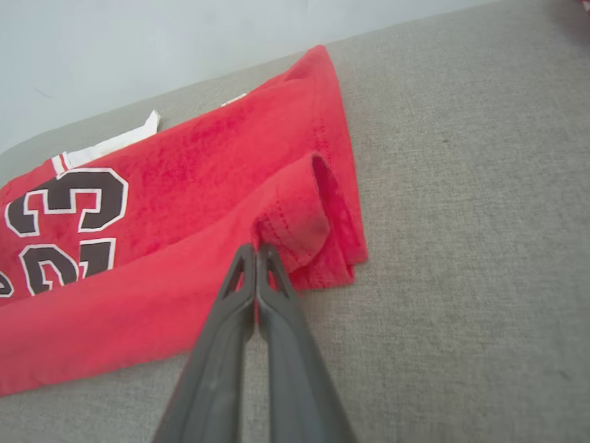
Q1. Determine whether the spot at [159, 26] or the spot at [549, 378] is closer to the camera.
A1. spot at [549, 378]

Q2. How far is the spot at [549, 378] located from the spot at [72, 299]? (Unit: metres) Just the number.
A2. 0.19

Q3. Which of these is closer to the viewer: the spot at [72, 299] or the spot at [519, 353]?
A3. spot at [519, 353]

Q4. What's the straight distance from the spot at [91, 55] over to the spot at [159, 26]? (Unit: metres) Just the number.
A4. 0.15

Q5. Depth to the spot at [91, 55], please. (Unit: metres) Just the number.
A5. 0.48

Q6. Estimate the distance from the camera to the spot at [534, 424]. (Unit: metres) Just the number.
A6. 0.09

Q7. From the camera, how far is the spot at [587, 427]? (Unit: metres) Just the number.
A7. 0.09

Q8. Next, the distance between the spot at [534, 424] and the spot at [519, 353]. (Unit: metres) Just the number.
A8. 0.02

